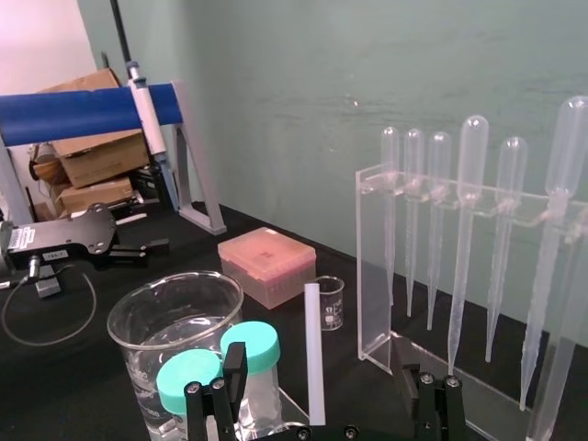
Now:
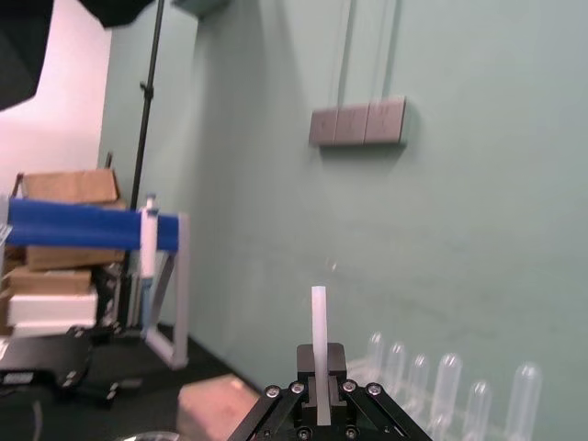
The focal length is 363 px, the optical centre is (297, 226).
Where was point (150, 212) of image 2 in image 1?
[137, 82]
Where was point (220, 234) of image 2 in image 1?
[233, 105]
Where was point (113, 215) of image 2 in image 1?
[102, 95]
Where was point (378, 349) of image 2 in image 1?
[393, 144]
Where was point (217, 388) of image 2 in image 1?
[252, 238]
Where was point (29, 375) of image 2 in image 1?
[64, 252]
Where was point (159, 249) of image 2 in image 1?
[163, 123]
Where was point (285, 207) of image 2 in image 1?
[290, 52]
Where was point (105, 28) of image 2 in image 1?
out of view
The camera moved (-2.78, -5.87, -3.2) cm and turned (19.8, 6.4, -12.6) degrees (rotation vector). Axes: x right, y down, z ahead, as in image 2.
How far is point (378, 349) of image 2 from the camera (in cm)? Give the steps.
Match in image 1: (393, 144)
Lens distortion: small
Without the rotation = (393, 144) rotated by (-19.8, -6.4, 12.6) degrees = (351, 288)
Disparity in y = 288 - 349 = -61 px
Pixels from centre = 288 - 226 = 62 px
Depth = (focal length × move down - pixels from centre × move ahead) / disparity = (363 × (-5.87) - 62 × (-3.2)) / (-61) = (-2130.81 - (-198.4)) / (-61) = -1932.41 / (-61) = 31.7 cm
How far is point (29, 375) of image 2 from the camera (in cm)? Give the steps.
Match in image 1: (64, 252)
Lens distortion: small
Without the rotation = (64, 252) rotated by (-19.8, -6.4, 12.6) degrees = (-31, 327)
Disparity in x = -31 - 29 = -60 px
Pixels from centre = -31 - 297 = -328 px
Depth = (focal length × move right - pixels from centre × move ahead) / disparity = (363 × (-2.78) - (-328) × (-3.2)) / (-60) = (-1009.14 - 1049.6) / (-60) = -2058.74 / (-60) = 34.3 cm
